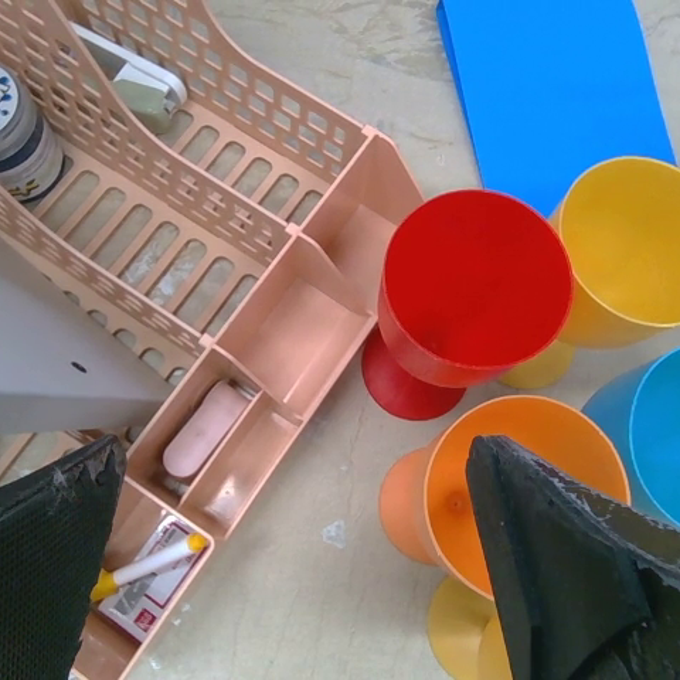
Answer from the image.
If y grows downward from the top of the photo, does the yellow cup at x=642, y=225 have a bigger y than the orange cup at x=425, y=509?
=> no
If the arm must stay on the far side of the yellow cup at x=642, y=225 from the orange cup at x=425, y=509, which side of the yellow cup at x=642, y=225 should it be on, right or left?
=> right
Sweeping a vertical line from the image's left edge toward its right, would it reach the orange cup at x=425, y=509 before the yellow cup at x=642, y=225?
=> yes
